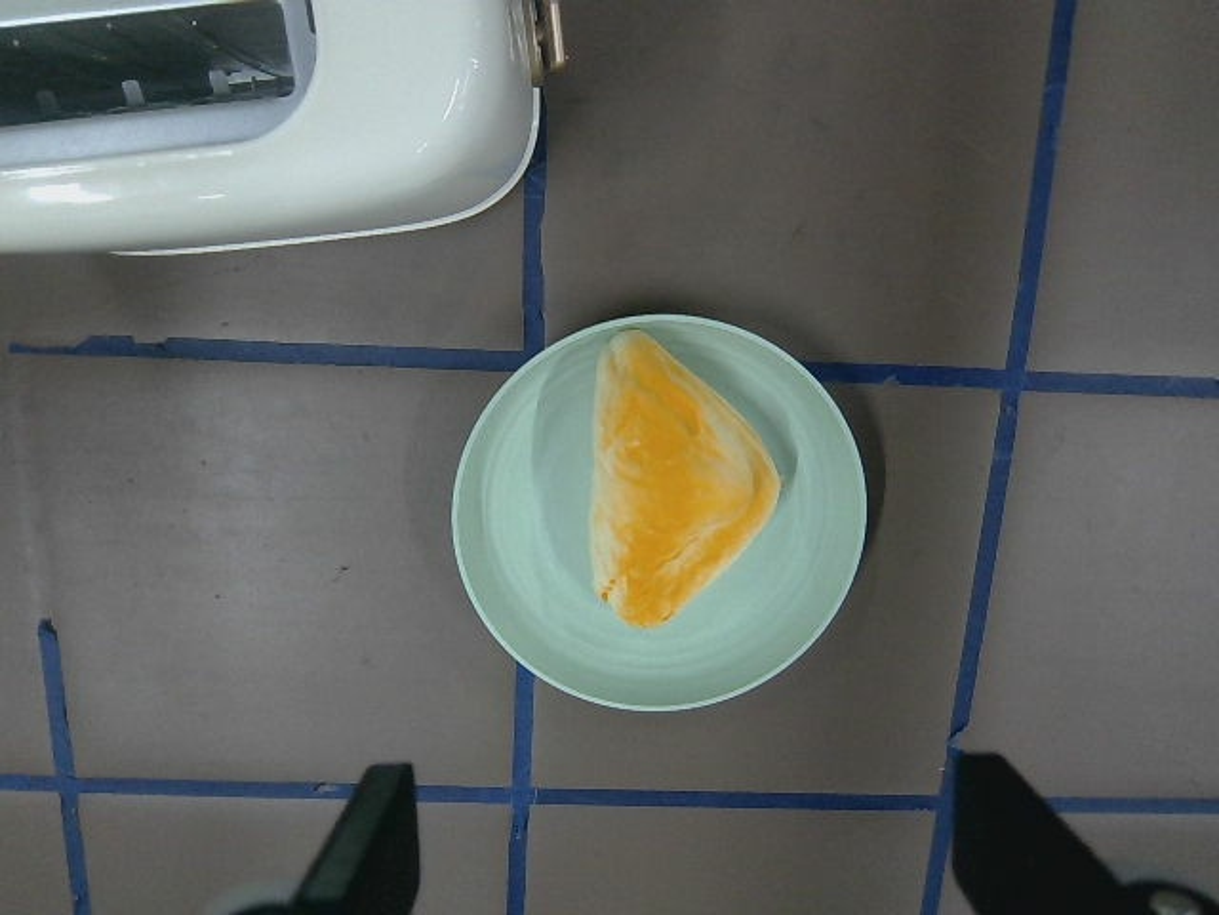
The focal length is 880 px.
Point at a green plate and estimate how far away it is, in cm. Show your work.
Location: (522, 487)
Edge pixels: (456, 546), (862, 479)
Size in pixels = √((862 - 456)² + (546 - 479)²) = 411 px
Actual size ≈ 19.9 cm
Distance from the camera = focal length · actual size / size in pixels = 880 · 19.9 / 411 = 42.6 cm
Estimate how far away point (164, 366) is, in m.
0.422
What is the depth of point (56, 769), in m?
0.470
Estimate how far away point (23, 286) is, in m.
0.411
